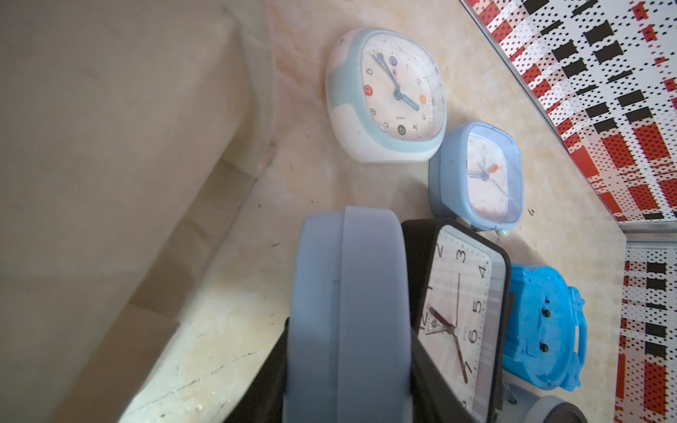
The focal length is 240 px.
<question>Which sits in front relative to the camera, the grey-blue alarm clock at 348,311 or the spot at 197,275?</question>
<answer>the grey-blue alarm clock at 348,311</answer>
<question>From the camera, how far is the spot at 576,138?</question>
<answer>approx. 410 mm</answer>
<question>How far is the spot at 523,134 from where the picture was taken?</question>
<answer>approx. 324 mm</answer>
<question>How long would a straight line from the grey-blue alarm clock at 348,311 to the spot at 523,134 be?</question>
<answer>approx. 372 mm</answer>
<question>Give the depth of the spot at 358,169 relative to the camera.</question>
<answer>approx. 197 mm</answer>
